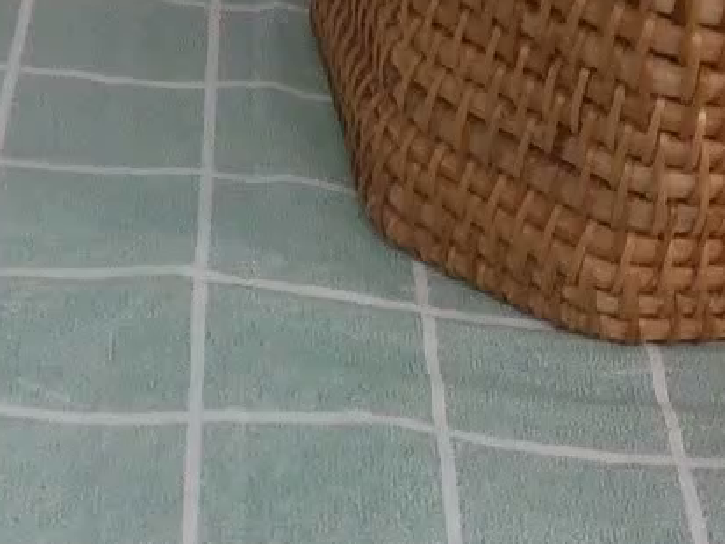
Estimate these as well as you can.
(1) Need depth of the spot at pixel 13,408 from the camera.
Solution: 29.7 cm.
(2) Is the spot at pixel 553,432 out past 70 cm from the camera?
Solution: No.
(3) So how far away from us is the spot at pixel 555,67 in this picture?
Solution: 31.4 cm.
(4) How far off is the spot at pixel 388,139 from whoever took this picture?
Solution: 35.0 cm.
